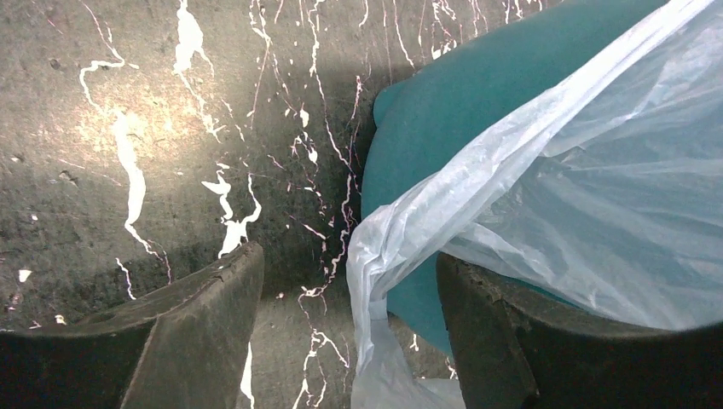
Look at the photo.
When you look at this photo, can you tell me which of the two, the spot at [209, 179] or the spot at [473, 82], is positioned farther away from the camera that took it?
spot at [209, 179]
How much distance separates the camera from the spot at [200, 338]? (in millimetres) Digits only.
89
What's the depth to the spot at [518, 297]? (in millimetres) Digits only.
89
